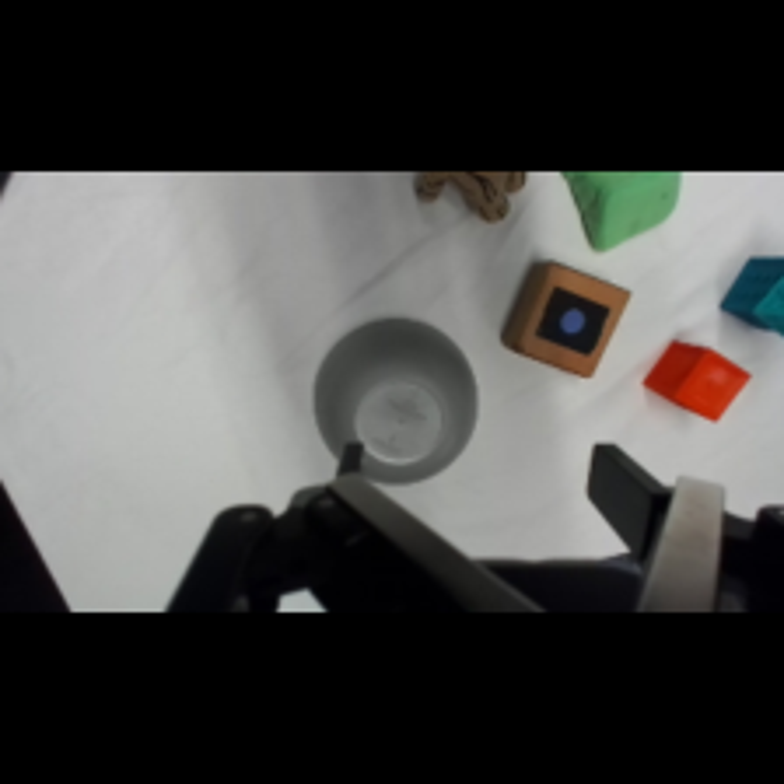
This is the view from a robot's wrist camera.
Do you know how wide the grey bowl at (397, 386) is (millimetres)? Somewhere near 163 mm.
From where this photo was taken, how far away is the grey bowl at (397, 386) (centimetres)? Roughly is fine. Its depth is about 38 cm.
